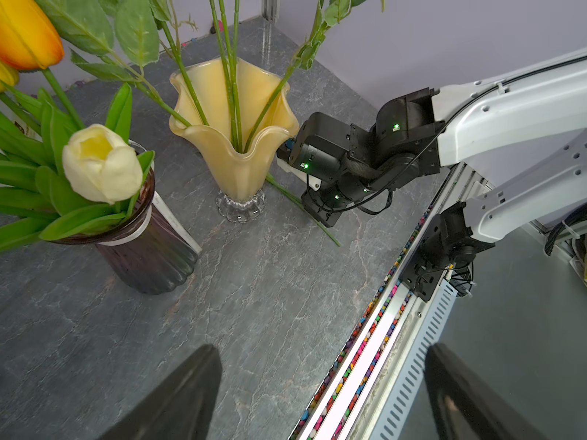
For alignment with the yellow vase, would you move the gripper left or right?
[A] right [B] left
B
The white rose — depth?
[A] 5.0 inches [B] 3.5 inches
A
How do I reposition the tool tip sideways and up or down so it's aimed at the white rose?
[A] right: 4.4 inches, then up: 2.1 inches [B] right: 4.4 inches, then down: 2.1 inches [C] left: 4.4 inches, then down: 2.1 inches [D] left: 4.4 inches, then up: 2.1 inches
D
